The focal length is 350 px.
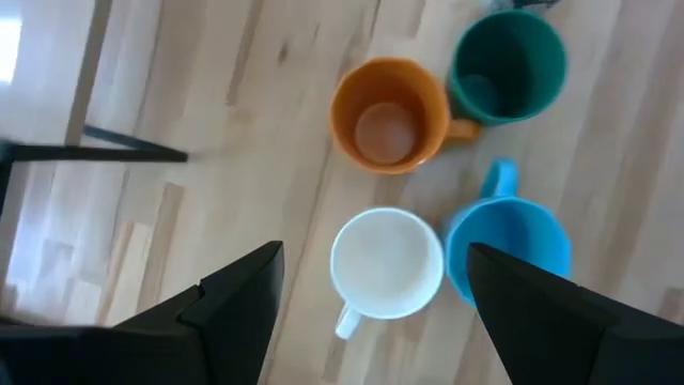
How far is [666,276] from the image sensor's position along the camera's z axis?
1.077 ft

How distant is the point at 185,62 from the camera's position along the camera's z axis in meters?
0.37

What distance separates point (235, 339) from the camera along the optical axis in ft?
0.23

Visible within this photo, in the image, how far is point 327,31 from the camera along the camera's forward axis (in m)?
0.35

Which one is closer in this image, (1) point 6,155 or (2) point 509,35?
(1) point 6,155

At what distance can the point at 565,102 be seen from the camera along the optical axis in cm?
33.2

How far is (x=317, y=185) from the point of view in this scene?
0.36 m

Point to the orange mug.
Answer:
[387, 116]

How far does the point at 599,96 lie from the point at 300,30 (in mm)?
300

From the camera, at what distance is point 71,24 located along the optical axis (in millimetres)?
223

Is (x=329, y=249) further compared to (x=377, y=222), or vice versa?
(x=329, y=249)

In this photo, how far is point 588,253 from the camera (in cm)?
33.5

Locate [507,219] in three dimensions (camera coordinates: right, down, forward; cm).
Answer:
(15.0, 2.2, 32.0)

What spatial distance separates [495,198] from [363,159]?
0.366 ft

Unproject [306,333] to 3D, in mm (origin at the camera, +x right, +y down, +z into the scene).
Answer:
(-41, 145, 365)

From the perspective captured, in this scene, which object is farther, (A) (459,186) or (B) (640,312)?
(A) (459,186)

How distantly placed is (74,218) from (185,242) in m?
0.14

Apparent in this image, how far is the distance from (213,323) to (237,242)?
321mm
